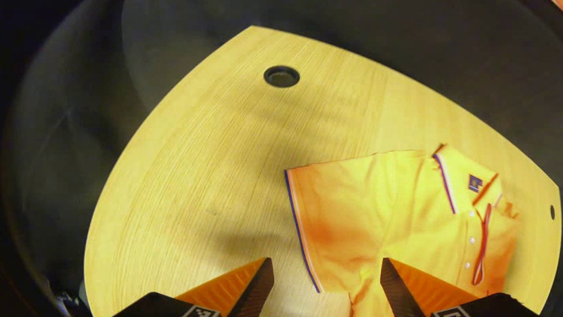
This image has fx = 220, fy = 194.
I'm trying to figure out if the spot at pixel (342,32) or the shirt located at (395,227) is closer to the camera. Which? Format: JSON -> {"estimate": "shirt located at (395,227)"}
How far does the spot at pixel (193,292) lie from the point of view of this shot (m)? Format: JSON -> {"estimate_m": 0.092}
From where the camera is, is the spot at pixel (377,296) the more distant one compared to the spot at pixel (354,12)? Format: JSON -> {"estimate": false}
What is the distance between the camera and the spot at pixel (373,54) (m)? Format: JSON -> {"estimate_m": 0.356}
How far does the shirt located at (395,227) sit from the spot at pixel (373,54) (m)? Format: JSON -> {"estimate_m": 0.361}
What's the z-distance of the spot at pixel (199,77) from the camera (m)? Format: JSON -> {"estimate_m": 0.311}
